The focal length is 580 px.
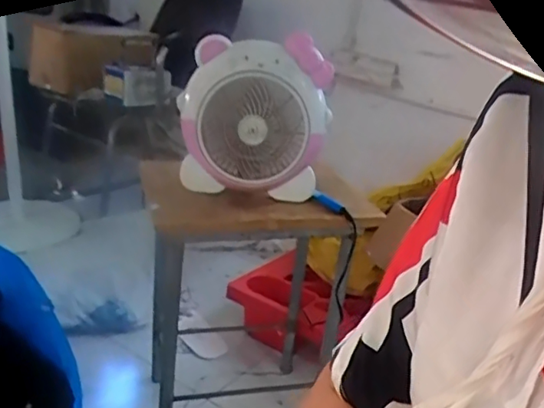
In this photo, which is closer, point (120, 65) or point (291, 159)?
point (291, 159)

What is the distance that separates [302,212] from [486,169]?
0.740 metres

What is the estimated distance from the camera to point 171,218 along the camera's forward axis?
94.5 cm

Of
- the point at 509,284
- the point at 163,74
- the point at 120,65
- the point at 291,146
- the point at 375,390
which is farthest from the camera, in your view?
the point at 163,74

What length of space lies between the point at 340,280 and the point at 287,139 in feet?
0.914

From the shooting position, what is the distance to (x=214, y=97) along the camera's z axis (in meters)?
1.045

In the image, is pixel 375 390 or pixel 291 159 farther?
pixel 291 159

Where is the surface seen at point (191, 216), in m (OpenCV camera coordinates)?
(-0.135, 0.021, 0.963)

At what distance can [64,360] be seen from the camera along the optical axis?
989 millimetres

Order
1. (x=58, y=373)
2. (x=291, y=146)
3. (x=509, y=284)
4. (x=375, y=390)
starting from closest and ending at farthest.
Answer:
1. (x=509, y=284)
2. (x=375, y=390)
3. (x=58, y=373)
4. (x=291, y=146)

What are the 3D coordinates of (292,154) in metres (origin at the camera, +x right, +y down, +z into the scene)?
(0.039, -0.094, 1.096)

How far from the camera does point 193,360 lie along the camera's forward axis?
139.4 cm

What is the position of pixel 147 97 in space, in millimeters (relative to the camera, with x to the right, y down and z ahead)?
(-453, -390, 2103)

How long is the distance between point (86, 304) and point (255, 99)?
3.014 feet

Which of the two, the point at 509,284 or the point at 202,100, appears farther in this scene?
the point at 202,100

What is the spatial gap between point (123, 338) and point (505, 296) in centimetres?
139.3

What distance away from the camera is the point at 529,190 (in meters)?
0.258

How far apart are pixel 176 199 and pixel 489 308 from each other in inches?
30.80

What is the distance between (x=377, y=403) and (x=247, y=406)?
973 mm

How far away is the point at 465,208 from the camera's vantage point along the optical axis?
0.270m

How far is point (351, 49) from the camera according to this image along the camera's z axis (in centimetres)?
220.3

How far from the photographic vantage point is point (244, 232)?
99.0 cm

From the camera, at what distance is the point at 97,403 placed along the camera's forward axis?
1285 mm
